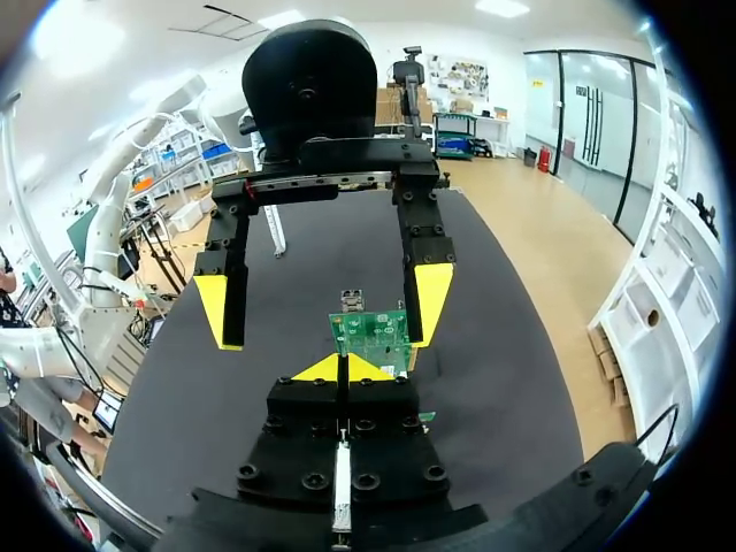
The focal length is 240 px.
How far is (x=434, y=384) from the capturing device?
0.253 meters

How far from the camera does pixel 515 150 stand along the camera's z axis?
342.4cm

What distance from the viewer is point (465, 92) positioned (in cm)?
294.8

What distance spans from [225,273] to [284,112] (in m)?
0.089

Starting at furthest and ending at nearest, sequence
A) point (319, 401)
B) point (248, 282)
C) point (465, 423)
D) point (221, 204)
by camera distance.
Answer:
point (248, 282)
point (465, 423)
point (221, 204)
point (319, 401)

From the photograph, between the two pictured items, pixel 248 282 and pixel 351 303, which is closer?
pixel 351 303

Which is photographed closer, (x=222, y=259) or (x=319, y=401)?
(x=319, y=401)

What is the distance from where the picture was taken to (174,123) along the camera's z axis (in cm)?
339.1

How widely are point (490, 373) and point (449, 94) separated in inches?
169.81

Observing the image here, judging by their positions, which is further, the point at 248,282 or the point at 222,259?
the point at 248,282

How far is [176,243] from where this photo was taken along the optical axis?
7.944ft

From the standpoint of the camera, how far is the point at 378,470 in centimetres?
4.7

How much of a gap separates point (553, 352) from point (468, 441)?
0.579ft

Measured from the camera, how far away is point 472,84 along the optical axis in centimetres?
283.1

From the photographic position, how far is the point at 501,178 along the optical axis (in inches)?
101.04

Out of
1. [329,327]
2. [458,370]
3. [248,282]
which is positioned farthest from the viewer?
[248,282]

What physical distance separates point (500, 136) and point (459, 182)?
2.159 m

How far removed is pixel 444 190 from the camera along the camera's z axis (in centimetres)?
64.5

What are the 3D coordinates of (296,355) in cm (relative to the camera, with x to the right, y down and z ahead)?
(-7.7, 11.8, 30.9)

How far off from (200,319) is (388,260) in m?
0.366

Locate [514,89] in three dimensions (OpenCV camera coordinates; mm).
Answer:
(2872, -3203, 2693)

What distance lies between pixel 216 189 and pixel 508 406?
347mm

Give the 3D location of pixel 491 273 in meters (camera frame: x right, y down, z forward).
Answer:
(0.241, 0.008, 0.377)
